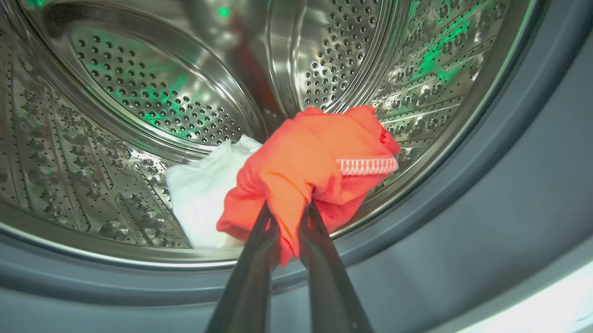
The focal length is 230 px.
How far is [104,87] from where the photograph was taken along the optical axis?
12.52 inches

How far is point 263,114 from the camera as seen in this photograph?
1.332ft

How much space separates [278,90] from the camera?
376 millimetres

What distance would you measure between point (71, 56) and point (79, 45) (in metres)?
0.021

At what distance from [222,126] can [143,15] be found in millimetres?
184

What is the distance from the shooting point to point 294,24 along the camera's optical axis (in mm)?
317

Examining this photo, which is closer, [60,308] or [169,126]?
[60,308]

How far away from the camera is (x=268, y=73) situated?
35.5 centimetres

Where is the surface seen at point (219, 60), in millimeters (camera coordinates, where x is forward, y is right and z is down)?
(335, -118, -179)

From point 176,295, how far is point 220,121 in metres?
0.309

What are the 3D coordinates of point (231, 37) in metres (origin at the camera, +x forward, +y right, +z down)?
(0.315, -0.094, -0.202)

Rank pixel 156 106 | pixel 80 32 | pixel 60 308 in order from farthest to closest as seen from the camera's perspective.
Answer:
1. pixel 156 106
2. pixel 80 32
3. pixel 60 308

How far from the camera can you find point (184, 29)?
297mm

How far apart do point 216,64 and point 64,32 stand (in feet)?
0.624

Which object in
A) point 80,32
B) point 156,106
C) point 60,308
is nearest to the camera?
point 60,308

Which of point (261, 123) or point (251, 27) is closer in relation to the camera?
point (251, 27)

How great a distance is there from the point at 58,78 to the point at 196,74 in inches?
7.37

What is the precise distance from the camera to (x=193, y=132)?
39.7 centimetres

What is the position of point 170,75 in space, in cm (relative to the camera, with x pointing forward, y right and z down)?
(33.2, -19.2, -15.6)

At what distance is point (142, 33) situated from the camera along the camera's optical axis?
0.950ft

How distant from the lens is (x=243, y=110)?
1.297 ft

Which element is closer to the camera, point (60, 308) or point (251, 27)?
point (60, 308)

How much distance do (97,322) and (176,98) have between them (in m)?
0.319
